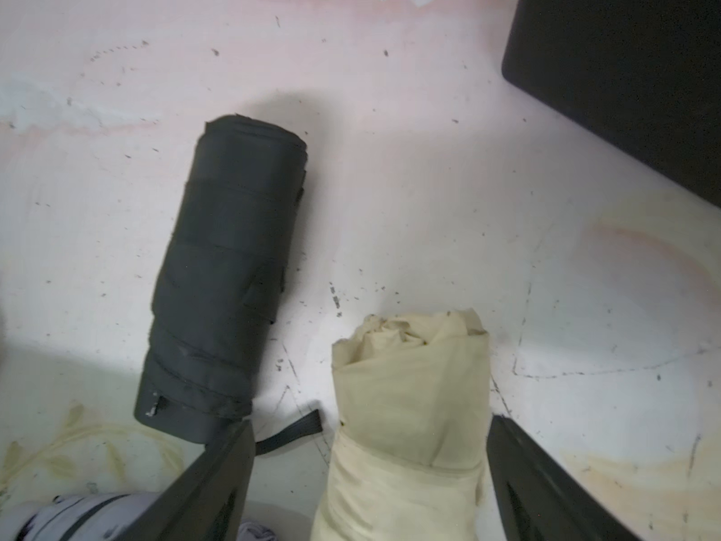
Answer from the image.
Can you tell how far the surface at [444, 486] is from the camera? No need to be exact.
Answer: 106 mm
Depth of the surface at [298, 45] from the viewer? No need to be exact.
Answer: 198 mm
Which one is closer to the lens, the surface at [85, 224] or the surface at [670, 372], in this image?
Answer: the surface at [670, 372]
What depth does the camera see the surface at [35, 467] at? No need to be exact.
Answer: 210 mm
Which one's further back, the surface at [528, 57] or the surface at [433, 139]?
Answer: the surface at [433, 139]
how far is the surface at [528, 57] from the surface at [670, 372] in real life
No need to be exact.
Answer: 154 mm
